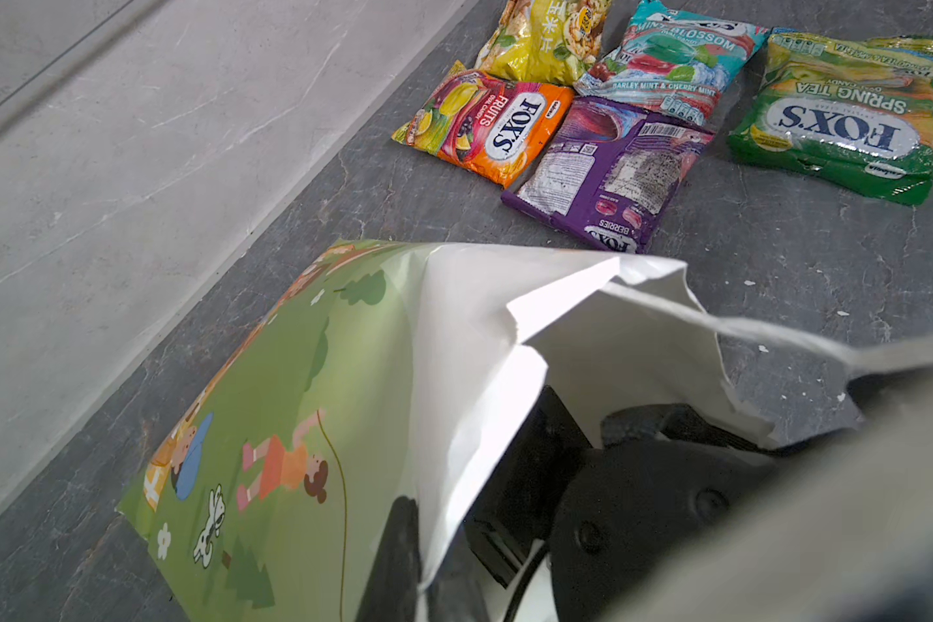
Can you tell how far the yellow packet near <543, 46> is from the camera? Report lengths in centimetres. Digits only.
48.4
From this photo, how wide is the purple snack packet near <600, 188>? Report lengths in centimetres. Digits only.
11.8
